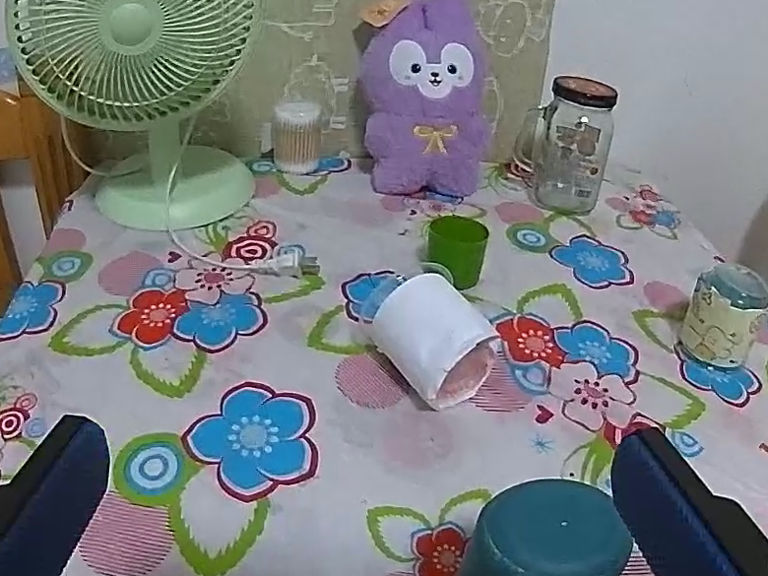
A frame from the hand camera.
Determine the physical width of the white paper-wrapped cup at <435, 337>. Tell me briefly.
Somewhere near 2.5 inches.
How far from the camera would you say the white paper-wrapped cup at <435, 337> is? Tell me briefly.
14.7 inches or so.
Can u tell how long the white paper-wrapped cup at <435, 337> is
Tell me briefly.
Best guess, 3.6 inches.
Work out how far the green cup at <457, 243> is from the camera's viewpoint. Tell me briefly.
Roughly 19.4 inches.
